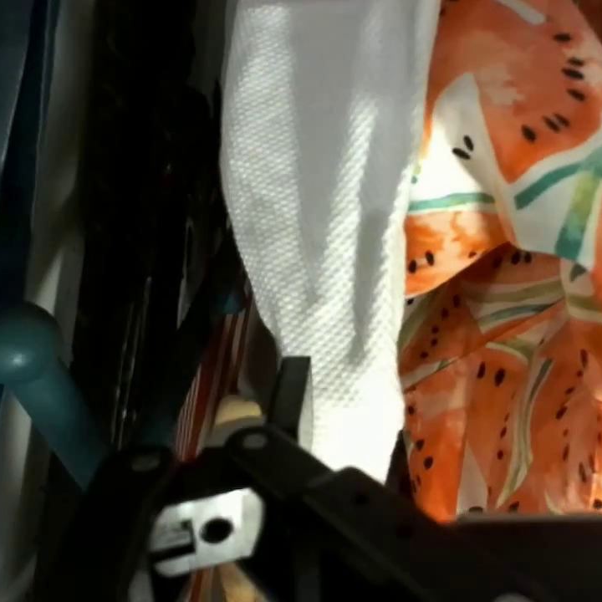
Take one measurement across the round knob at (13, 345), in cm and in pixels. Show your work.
Real span ≈ 2.5 cm
Edge pixels: (6, 306), (21, 382)
Apparent span = √((21 − 6)² + (382 − 306)²) = 77 px
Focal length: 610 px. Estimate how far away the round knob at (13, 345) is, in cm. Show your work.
Distance from the camera = focal length × real span ÷ apparent span = 610 × 2.5 ÷ 77 = 19.8 cm
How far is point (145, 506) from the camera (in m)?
0.098
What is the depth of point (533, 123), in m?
0.165
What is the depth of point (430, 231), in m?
0.194
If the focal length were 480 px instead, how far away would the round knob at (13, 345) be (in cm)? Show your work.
Distance from the camera = focal length × real span ÷ apparent span = 480 × 2.5 ÷ 77 = 15.6 cm
